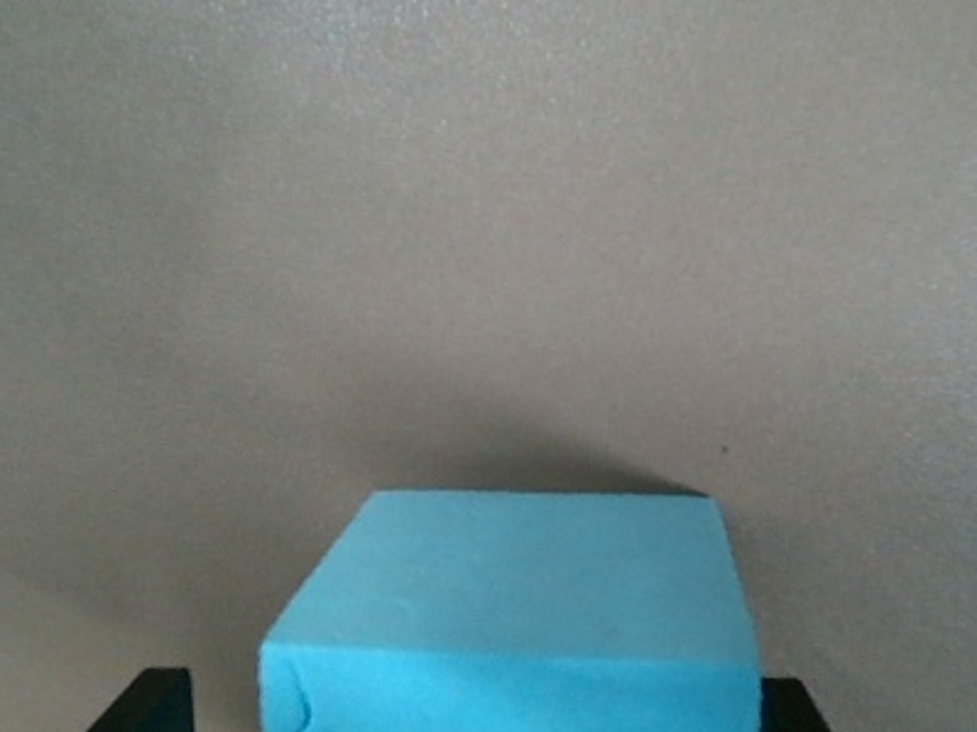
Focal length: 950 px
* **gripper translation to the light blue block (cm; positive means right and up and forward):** +0.8, +2.9, -4.8
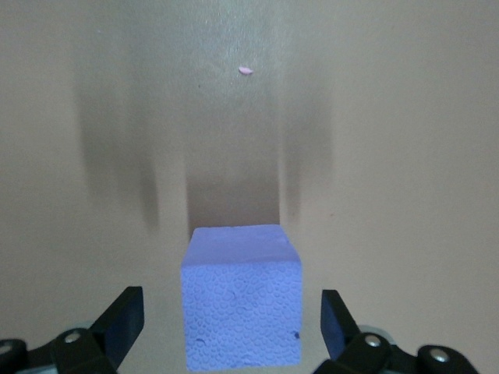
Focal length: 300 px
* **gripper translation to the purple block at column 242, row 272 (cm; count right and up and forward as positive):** +0.6, +2.4, -1.6
